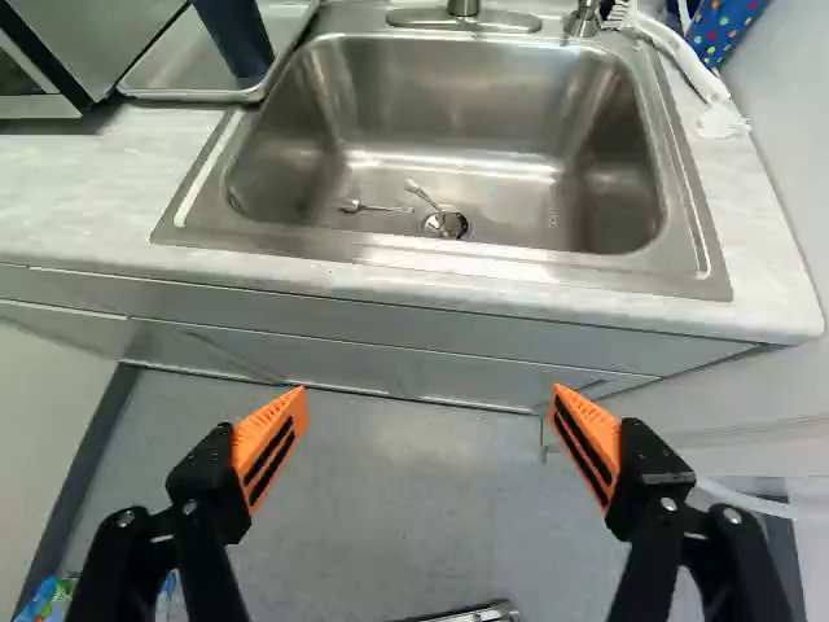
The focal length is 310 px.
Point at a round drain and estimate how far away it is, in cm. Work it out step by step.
Location: (450, 226)
Endpoints: (421, 225), (469, 225)
Size in pixels = 469 − 421 = 48 px
True size ≈ 8.8 cm
Distance = focal length × true size / size in pixels = 310 × 8.8 / 48 = 56.8 cm
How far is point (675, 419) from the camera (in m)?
0.46
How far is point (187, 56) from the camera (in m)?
0.46
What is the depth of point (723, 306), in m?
0.31
